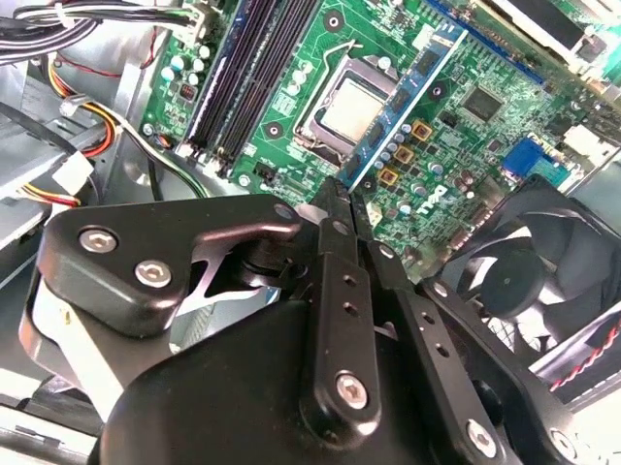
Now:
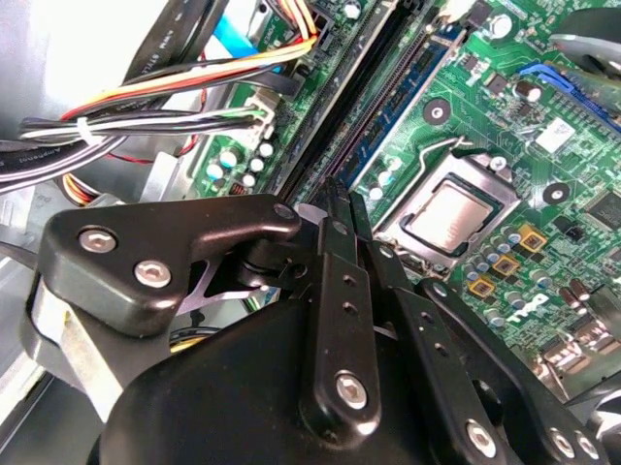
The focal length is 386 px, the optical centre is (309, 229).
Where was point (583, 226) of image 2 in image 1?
[462, 119]
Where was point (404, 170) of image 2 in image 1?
[315, 73]
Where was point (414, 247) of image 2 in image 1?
[329, 140]
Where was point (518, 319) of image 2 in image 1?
[426, 210]
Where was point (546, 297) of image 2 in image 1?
[445, 189]
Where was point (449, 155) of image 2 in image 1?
[346, 56]
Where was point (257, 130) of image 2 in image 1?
[193, 30]
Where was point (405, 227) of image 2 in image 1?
[320, 121]
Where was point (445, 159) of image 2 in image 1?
[343, 60]
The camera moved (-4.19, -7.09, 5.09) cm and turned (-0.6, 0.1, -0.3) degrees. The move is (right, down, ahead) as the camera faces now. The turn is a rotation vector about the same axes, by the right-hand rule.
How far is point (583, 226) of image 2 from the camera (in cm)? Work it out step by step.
In image 1: (462, 119)
Lens distortion: small
Corrected for the turn = (462, 119) rotated by (0.6, -0.1, 0.3) degrees = (462, 115)
Parallax in x = 462 - 583 = -121 px
Pixels from centre = 462 - 309 = 153 px
Depth = (focal length * move right - pixels from centre * move ahead) / parallax = (386 * (-4.19) - 153 * 5.09) / (-121) = (-1617.34 - 778.77) / (-121) = -2396.11 / (-121) = 19.8 cm
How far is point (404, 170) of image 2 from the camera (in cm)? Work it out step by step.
In image 1: (315, 73)
Lens distortion: small
Corrected for the turn = (315, 73) rotated by (0.6, -0.1, 0.3) degrees = (315, 68)
Parallax in y = 68 - 170 = -102 px
Pixels from centre = 68 - 229 = -161 px
Depth = (focal length * move down - pixels from centre * move ahead) / parallax = (386 * (-7.09) - (-161) * 5.09) / (-102) = (-2736.74 - (-819.49)) / (-102) = -1917.25 / (-102) = 18.8 cm
